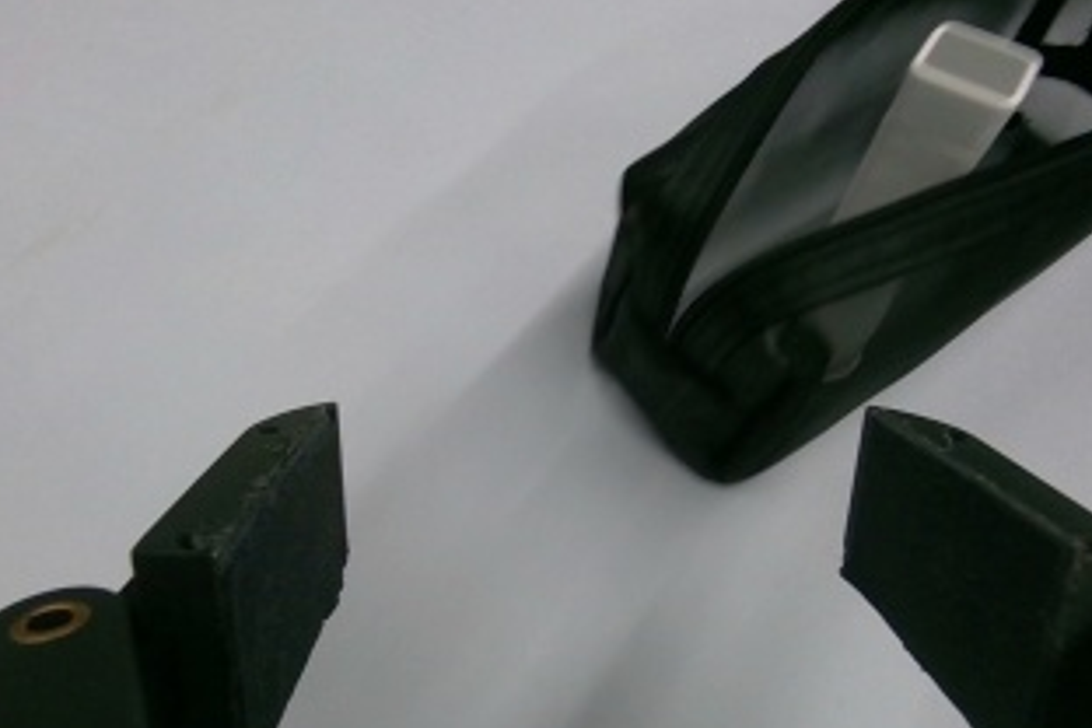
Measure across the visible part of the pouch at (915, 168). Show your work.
Real size: about 7.2 cm
Edges: (809, 30), (1010, 291)
Apparent size = sqrt((1010 - 809)^2 + (291 - 30)^2) = 329 px
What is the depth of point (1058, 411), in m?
0.208
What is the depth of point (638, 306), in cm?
17.1
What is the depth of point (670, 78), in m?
0.281
